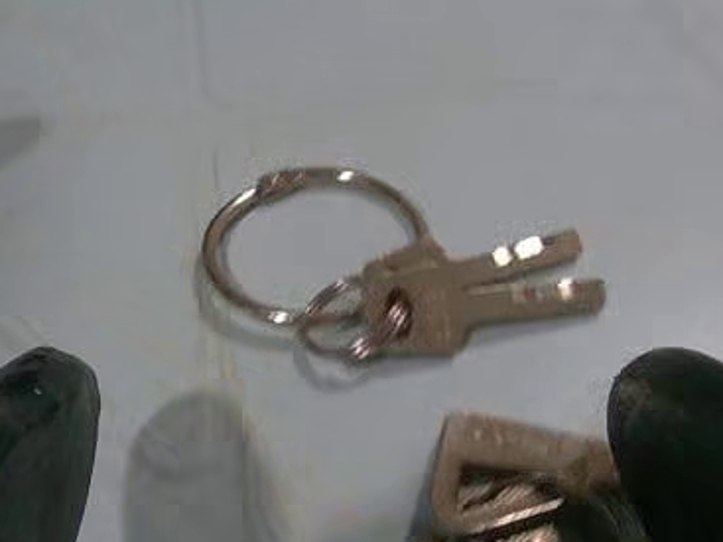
the spot at (75, 54) depth (from camera): 193 mm
depth difference (the spot at (73, 18) farther than the spot at (582, 426)): 87 mm
the spot at (414, 351) depth (from camera): 127 mm
foreground pick, the spot at (562, 154) vs the spot at (432, 541): The spot at (432, 541)
3D dist the spot at (562, 154) to the spot at (432, 541): 83 mm
the spot at (544, 300) distance from lens: 131 mm
est. distance the spot at (582, 426) to the spot at (544, 300): 23 mm
